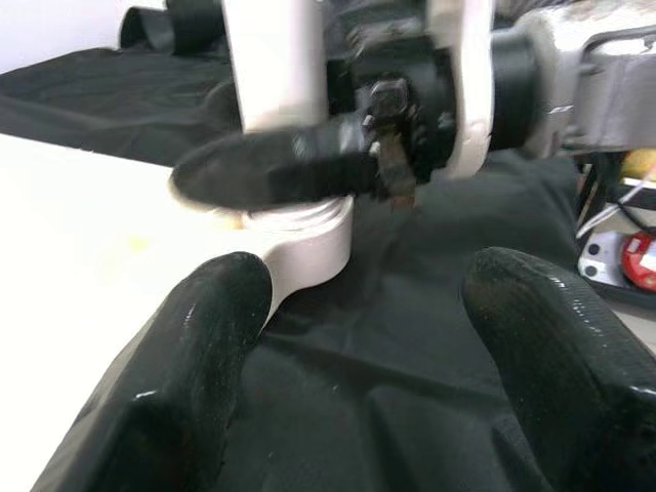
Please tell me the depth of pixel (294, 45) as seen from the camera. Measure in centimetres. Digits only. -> 15
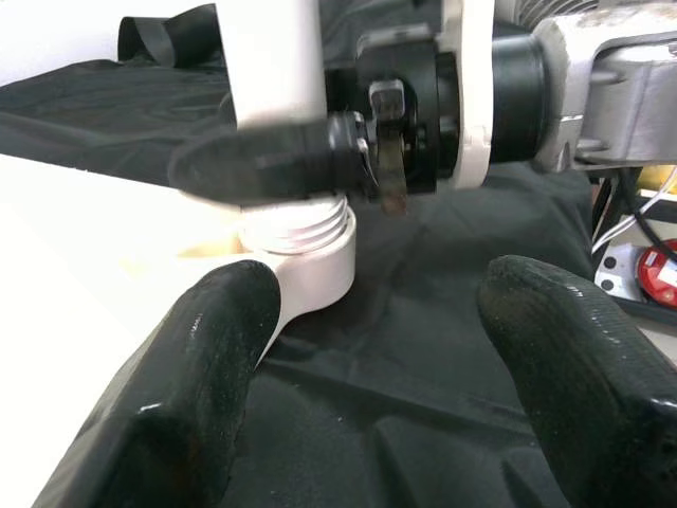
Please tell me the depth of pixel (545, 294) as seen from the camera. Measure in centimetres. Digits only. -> 7
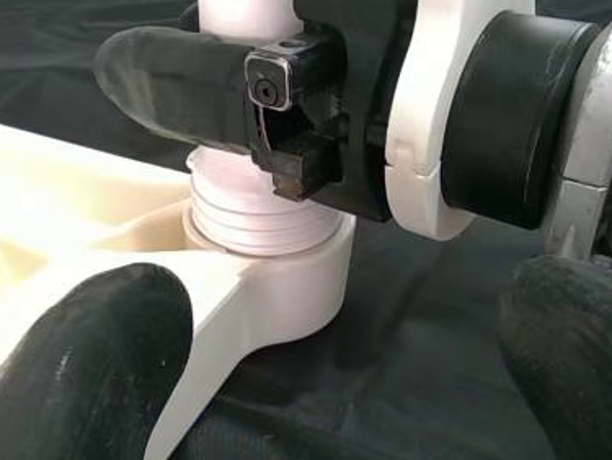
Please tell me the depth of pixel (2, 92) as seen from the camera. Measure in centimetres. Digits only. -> 35
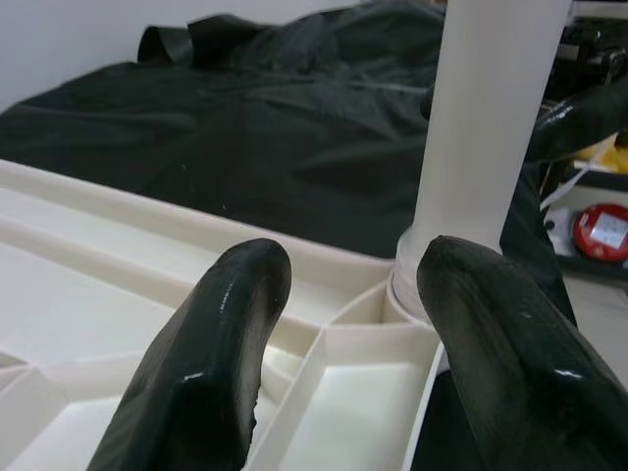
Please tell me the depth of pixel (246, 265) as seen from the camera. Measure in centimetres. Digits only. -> 8
